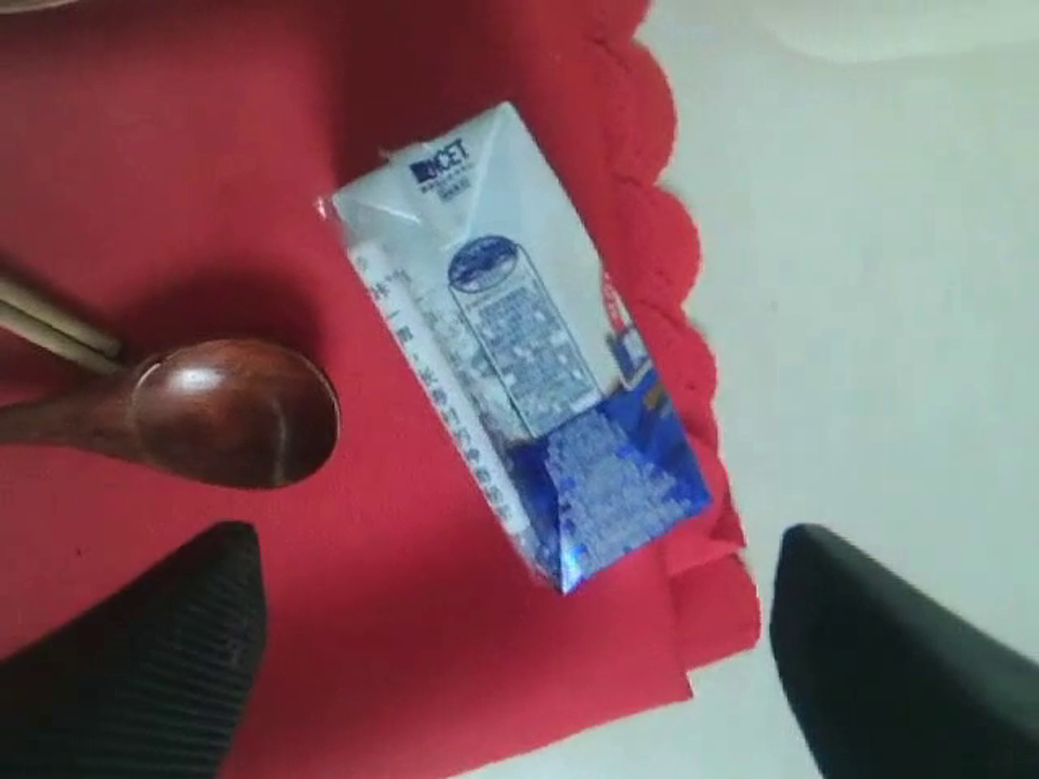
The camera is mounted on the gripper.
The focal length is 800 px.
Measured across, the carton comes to 5.0 centimetres.
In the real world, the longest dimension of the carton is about 10.2 centimetres.
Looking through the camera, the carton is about 16.8 centimetres away.
